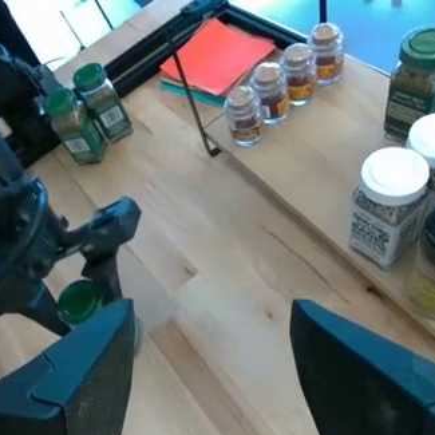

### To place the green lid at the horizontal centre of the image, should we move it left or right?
left

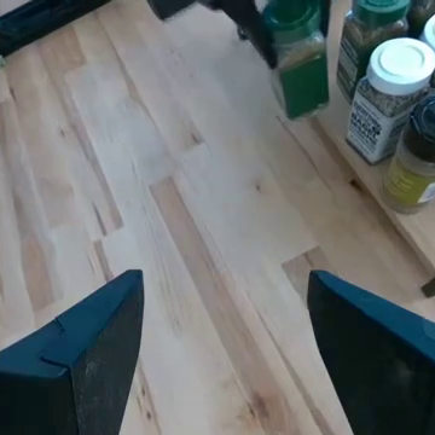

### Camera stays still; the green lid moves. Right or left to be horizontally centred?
left

